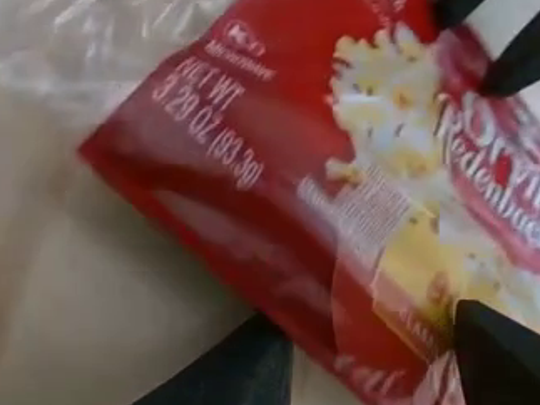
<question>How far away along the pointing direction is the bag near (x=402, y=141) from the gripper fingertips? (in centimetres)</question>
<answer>0.8 centimetres.</answer>
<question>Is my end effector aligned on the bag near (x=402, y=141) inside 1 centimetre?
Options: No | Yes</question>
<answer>No</answer>
